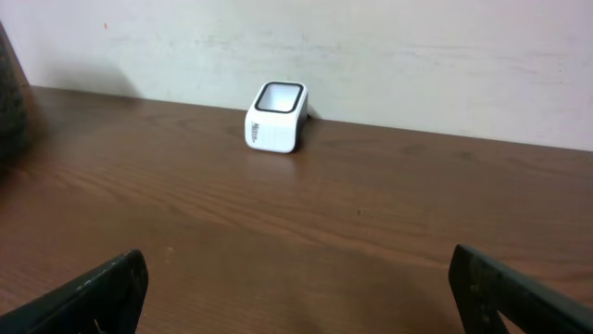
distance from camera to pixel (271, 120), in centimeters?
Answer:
It's roughly 47.7cm from the lens.
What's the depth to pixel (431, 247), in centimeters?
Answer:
32.2cm, roughly.
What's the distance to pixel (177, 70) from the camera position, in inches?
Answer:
Estimated at 26.7in.
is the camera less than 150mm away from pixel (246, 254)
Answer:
No.
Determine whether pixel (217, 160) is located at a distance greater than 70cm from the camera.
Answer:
No.
